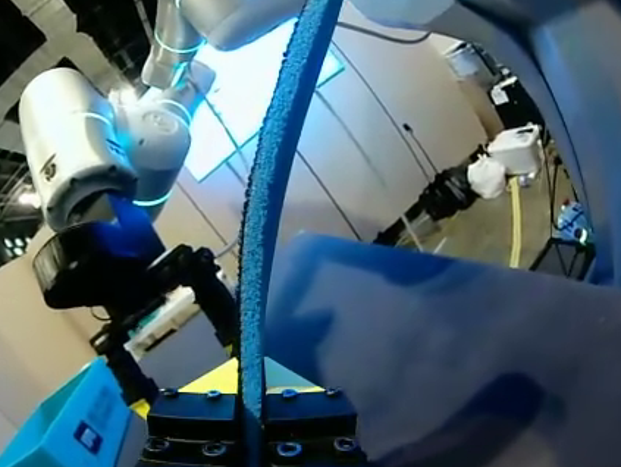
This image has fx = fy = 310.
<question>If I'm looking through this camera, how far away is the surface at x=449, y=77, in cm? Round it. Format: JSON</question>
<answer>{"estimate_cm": 232}</answer>
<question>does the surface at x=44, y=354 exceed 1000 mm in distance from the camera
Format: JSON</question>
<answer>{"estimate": true}</answer>
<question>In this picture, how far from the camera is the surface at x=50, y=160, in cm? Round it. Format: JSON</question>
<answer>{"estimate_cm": 23}</answer>
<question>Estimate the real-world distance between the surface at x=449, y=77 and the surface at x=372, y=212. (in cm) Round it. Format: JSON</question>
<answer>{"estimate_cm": 146}</answer>
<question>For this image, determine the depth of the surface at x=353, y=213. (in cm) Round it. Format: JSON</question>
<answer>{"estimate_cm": 228}</answer>
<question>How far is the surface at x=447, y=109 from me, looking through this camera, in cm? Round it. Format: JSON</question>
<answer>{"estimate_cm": 235}</answer>
